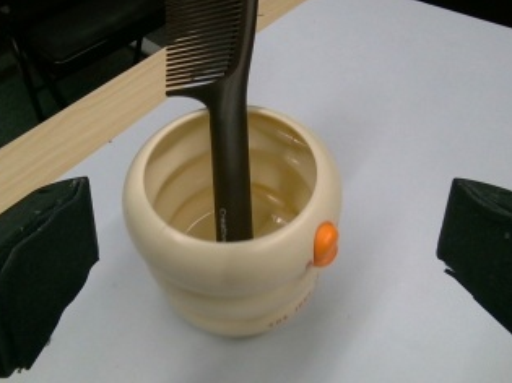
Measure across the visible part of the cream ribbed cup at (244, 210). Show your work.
Physical size: about 9.5 cm
Edge pixels: (150, 268), (332, 158)
Size in the image = sqrt((332 - 150)^2 + (268 - 158)^2) = 213 px
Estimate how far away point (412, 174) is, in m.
0.278
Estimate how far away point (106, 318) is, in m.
0.216
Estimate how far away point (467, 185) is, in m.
0.084
